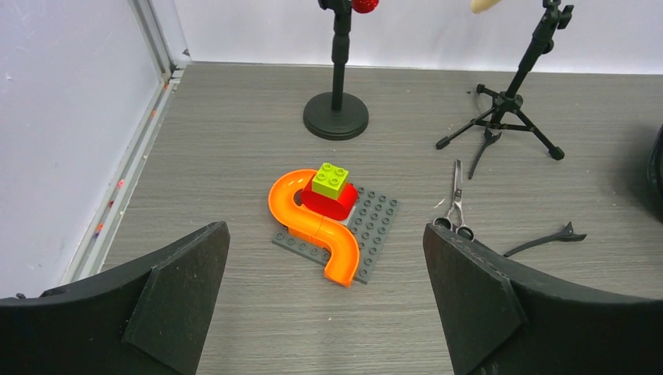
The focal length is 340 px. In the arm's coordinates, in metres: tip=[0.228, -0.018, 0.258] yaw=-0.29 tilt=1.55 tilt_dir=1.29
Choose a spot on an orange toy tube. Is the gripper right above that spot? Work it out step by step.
Orange toy tube: pixel (311, 226)
Spot straight below the gripper: (319, 360)
Offset right in the picture ≈ -0.013 m
Offset up in the picture ≈ 0.141 m
Picture right, in the arm's axes = (cos(yaw), sin(yaw)) = (cos(-0.29), sin(-0.29)) = (0.958, -0.286)
Picture up, in the arm's axes = (-sin(yaw), cos(yaw)) = (0.286, 0.958)
Move = offset right * picture right + offset up * picture up = -0.013 * (0.958, -0.286) + 0.141 * (0.286, 0.958) = (0.028, 0.139) m
New position = tip + move = (0.228, -0.018) + (0.028, 0.139) = (0.256, 0.121) m
Distance to move = sqrt(0.028^2 + 0.139^2) = 0.142 m
Lined up (within 0.02 m)? 0.142 >= 0.02, so no
